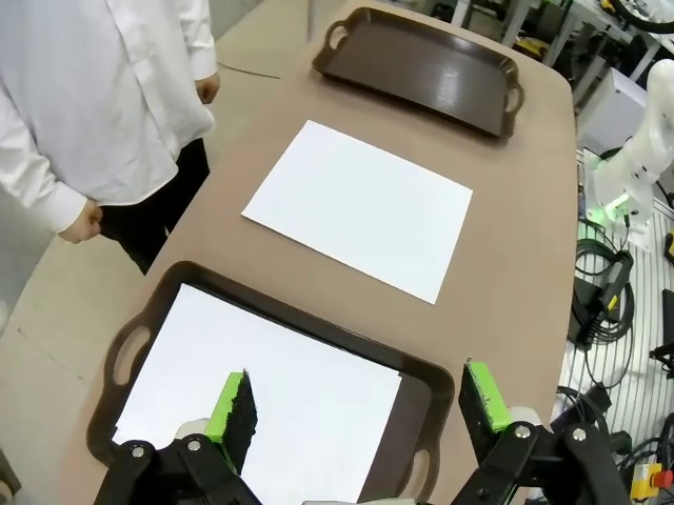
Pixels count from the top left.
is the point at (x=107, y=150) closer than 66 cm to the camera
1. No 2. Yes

2. Yes

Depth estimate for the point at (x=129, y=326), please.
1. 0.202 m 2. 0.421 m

2. 0.421 m

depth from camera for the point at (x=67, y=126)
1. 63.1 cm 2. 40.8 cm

2. 40.8 cm

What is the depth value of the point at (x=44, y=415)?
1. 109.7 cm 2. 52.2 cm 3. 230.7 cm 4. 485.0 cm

1. 109.7 cm

